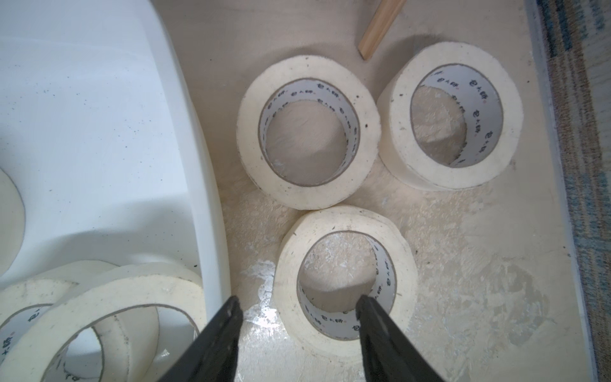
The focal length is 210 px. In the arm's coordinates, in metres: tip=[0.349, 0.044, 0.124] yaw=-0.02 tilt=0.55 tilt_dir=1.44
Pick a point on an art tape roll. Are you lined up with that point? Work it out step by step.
Art tape roll: pixel (304, 77)
Where the gripper would land: (297, 267)
Gap right in the image ≈ 0.004 m
Gap up in the image ≈ 0.141 m
Image right, in the arm's axes = (cos(yaw), sin(yaw)) = (cos(-0.02), sin(-0.02)) = (1.000, -0.020)
Image up, in the arm's axes = (-sin(yaw), cos(yaw)) = (0.020, 1.000)
Move = gap right × image right + gap up × image up = 0.004 × (1.000, -0.020) + 0.141 × (0.020, 1.000) = (0.007, 0.141) m
New position = tip + move = (0.349, 0.044) + (0.007, 0.141) = (0.356, 0.185) m
Distance to move = √(0.007² + 0.141²) = 0.141 m
Lined up (within 0.02 m)? 0.141 ≥ 0.02, so no
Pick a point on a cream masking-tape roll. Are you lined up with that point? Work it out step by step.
Cream masking-tape roll: pixel (325, 330)
Where the gripper would land: (297, 267)
Gap right in the image ≈ 0.023 m
Gap up in the image ≈ -0.049 m
Image right, in the arm's axes = (cos(yaw), sin(yaw)) = (cos(-0.02), sin(-0.02)) = (1.000, -0.020)
Image up, in the arm's axes = (-sin(yaw), cos(yaw)) = (0.020, 1.000)
Move = gap right × image right + gap up × image up = 0.023 × (1.000, -0.020) + (-0.049) × (0.020, 1.000) = (0.022, -0.049) m
New position = tip + move = (0.349, 0.044) + (0.022, -0.049) = (0.371, -0.005) m
Distance to move = √(0.022² + (-0.049)²) = 0.054 m
Lined up (within 0.02 m)? 0.054 ≥ 0.02, so no
